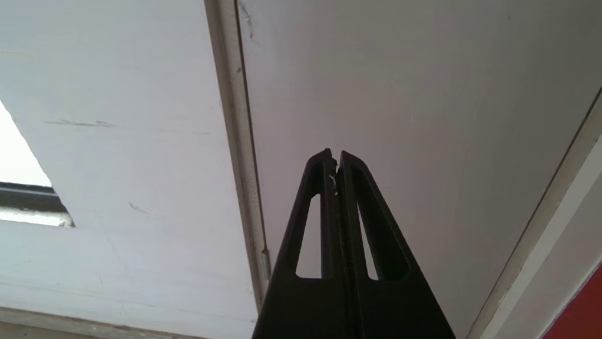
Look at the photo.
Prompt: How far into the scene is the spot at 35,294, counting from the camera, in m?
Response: 1.137 m.

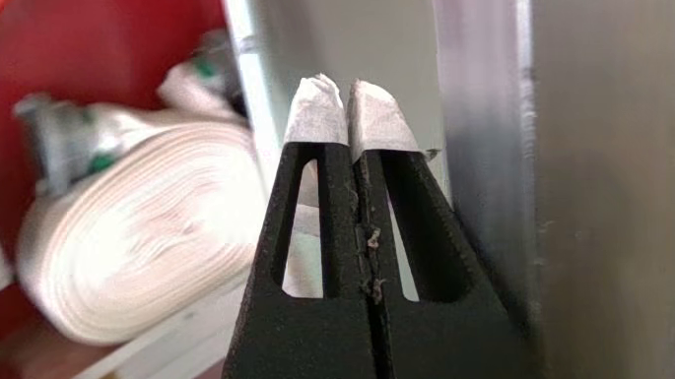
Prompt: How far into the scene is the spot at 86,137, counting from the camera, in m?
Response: 0.634 m.

